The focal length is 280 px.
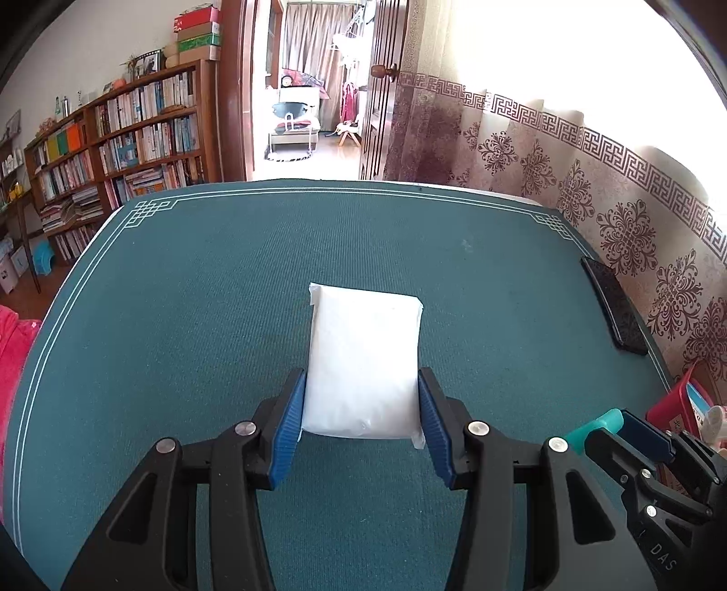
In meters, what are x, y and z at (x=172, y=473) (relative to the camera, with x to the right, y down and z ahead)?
(-0.050, 0.046, 0.052)

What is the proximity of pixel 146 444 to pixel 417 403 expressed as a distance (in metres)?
0.170

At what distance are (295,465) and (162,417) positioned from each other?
95mm

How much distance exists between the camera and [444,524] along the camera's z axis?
117 millimetres

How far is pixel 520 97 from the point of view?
0.432 meters

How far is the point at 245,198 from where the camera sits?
327 mm

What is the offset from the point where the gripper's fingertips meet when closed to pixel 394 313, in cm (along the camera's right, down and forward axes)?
(1.7, -3.0, 0.3)

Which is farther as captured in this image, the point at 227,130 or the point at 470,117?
the point at 227,130

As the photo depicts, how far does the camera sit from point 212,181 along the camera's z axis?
130.3 cm

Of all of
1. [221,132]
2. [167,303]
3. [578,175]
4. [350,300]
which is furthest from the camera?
[221,132]

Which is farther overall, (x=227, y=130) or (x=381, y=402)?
(x=227, y=130)

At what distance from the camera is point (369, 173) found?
4.003ft

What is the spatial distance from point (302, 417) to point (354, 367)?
0.030 m

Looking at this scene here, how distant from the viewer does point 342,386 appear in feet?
0.367

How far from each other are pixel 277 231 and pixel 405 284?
146mm

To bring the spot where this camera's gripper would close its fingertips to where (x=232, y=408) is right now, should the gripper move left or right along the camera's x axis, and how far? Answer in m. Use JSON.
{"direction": "left", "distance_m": 0.080}

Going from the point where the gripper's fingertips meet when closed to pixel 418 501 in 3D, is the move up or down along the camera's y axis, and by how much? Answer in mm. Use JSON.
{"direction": "down", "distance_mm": 78}

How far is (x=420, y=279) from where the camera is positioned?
25.2 centimetres

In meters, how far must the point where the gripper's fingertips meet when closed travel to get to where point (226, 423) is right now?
0.092

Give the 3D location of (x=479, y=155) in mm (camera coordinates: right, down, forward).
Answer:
(285, -353, 551)

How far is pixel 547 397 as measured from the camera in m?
0.177

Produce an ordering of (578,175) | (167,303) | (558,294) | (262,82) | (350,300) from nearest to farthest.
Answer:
(350,300)
(167,303)
(558,294)
(578,175)
(262,82)

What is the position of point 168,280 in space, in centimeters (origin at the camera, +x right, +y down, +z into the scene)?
(-18.1, -2.3, 22.1)

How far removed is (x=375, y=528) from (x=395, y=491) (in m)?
0.026

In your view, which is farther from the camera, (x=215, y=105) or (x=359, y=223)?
(x=215, y=105)

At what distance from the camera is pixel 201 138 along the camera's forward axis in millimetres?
1095

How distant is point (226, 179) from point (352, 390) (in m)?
1.740
